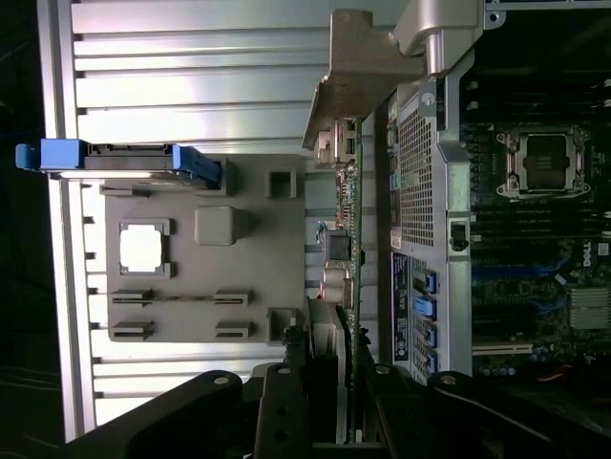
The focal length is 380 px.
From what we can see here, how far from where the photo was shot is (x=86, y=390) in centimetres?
42.7

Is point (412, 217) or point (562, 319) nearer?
point (412, 217)

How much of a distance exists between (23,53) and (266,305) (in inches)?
54.49

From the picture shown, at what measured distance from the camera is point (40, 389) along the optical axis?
4.188ft

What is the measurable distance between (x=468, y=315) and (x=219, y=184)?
25.3 cm

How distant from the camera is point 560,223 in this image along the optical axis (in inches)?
15.76

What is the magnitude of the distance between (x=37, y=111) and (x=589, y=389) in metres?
1.553

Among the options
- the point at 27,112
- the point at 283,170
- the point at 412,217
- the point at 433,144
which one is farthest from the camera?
the point at 27,112

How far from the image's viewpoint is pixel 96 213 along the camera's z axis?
41.7cm

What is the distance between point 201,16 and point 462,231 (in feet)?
1.169

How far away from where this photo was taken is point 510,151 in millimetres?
395

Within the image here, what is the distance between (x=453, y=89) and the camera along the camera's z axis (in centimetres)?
26.2

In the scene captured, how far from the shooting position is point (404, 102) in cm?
34.2

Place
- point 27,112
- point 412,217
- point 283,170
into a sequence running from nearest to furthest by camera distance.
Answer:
1. point 412,217
2. point 283,170
3. point 27,112

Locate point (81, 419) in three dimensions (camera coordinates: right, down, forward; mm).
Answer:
(-258, 214, 429)

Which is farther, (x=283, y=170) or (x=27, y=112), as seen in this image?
(x=27, y=112)

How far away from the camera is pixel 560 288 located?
405mm

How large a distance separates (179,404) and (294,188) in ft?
0.975

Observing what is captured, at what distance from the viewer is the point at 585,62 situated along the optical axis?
0.368 m

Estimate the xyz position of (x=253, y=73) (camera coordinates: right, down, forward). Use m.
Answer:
(-0.056, -0.176, 0.409)

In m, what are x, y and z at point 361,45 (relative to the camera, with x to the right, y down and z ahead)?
(0.014, -0.047, 0.094)

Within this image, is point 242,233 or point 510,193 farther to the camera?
point 510,193

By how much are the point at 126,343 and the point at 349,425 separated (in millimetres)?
379
